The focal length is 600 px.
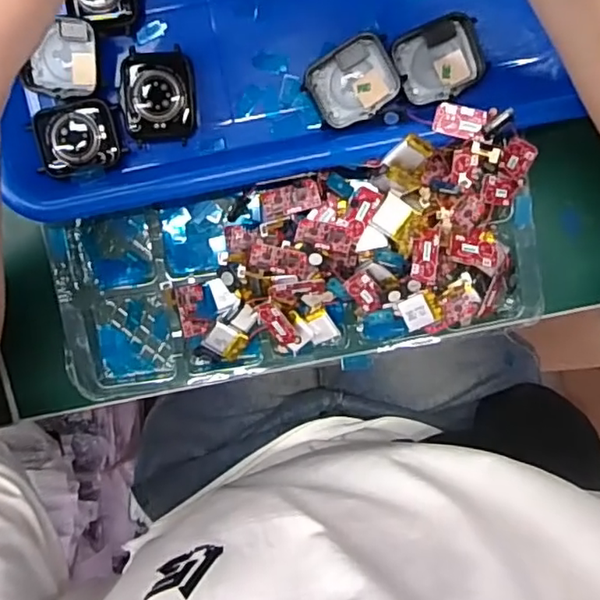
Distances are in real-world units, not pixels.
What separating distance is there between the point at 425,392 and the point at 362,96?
0.27m

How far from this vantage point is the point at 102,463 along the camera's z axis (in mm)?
879

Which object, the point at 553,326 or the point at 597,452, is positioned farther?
the point at 553,326

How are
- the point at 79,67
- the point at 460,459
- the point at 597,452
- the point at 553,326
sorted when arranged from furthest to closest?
the point at 553,326
the point at 597,452
the point at 460,459
the point at 79,67

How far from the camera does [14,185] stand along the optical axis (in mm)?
298

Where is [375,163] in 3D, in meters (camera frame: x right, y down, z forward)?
(0.037, -0.067, 0.292)

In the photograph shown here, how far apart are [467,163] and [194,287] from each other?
15.7cm

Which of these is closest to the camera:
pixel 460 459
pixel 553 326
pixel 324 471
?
pixel 460 459

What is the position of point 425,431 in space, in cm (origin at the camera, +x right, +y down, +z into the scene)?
(10.0, 10.5, 47.7)

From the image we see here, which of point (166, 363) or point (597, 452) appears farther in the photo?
point (597, 452)

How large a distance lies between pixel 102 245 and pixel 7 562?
165mm

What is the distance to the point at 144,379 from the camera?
0.34m

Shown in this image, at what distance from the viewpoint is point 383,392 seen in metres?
0.50

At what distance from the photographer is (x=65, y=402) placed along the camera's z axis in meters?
0.34

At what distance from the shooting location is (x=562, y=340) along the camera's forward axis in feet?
2.69

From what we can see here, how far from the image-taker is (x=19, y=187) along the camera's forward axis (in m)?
0.30

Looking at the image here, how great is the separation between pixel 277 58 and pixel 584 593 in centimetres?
28.0

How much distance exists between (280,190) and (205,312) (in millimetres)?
83

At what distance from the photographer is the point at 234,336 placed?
33.4 centimetres

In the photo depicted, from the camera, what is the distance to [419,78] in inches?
12.14

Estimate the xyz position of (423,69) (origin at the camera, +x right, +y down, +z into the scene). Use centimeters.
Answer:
(6.4, -11.8, 30.8)

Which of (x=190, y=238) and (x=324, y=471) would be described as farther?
(x=324, y=471)

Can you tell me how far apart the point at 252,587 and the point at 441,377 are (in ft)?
0.94
